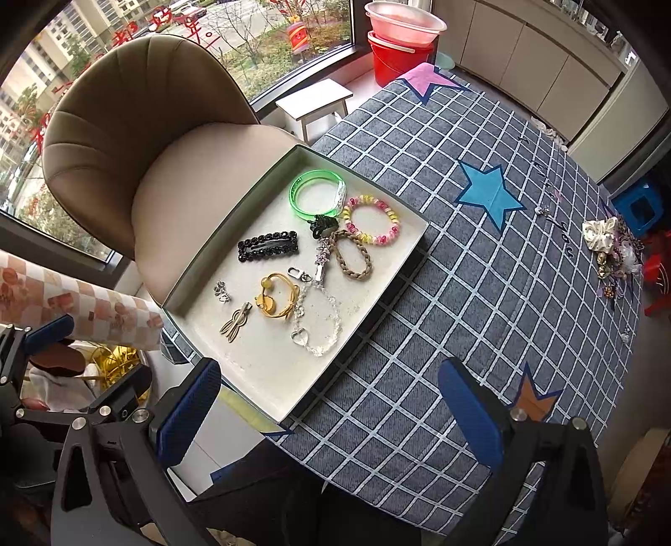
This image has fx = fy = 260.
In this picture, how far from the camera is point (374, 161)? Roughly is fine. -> About 34 centimeters.
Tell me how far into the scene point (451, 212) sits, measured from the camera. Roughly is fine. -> Maybe 32 centimeters.
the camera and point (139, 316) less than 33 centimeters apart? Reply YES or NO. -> NO
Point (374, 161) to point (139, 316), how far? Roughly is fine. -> Somewhere around 88 centimeters.
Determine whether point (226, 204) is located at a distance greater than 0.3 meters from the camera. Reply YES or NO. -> YES
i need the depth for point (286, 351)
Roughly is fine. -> Approximately 29 centimeters.
